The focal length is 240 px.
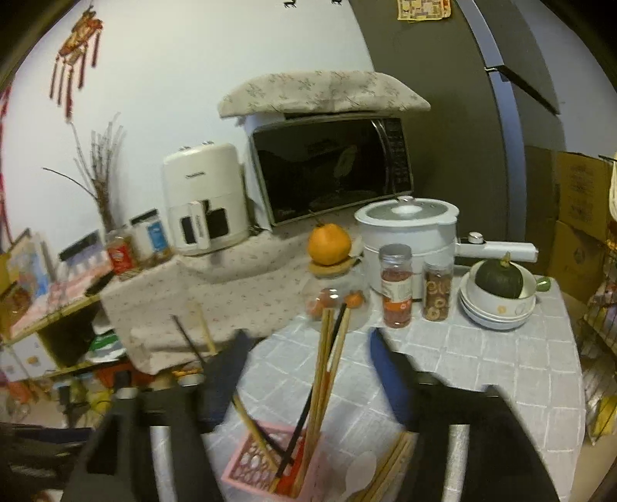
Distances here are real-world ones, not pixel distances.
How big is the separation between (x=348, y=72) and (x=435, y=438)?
2.366 feet

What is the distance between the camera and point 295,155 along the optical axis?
524 millimetres

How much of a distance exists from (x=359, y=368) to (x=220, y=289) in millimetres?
438

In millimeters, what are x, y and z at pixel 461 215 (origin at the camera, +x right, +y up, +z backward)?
(526, 196, -693)

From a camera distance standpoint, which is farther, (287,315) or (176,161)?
(287,315)

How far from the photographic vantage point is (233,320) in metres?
0.637

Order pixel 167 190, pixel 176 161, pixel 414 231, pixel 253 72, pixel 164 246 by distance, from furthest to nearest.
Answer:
pixel 253 72 > pixel 164 246 > pixel 167 190 > pixel 176 161 > pixel 414 231

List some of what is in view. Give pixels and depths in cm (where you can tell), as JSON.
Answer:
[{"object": "orange", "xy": [329, 243], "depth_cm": 40.2}, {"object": "white pot", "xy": [409, 232], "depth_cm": 39.8}, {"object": "glass jar", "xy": [339, 301]}, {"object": "green squash", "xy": [499, 280], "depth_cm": 30.9}]

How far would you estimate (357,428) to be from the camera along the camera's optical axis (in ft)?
0.842

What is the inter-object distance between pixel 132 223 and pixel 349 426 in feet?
2.315

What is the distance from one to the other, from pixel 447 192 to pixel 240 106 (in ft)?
2.343

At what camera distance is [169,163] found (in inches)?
19.68

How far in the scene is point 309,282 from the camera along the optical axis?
17.99 inches

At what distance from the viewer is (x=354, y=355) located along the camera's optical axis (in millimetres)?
382

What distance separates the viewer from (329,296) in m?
0.434

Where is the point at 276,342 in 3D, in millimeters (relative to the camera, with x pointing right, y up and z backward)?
(-66, -140, -453)

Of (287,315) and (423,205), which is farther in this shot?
(287,315)

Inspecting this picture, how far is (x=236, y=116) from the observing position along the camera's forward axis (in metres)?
0.402
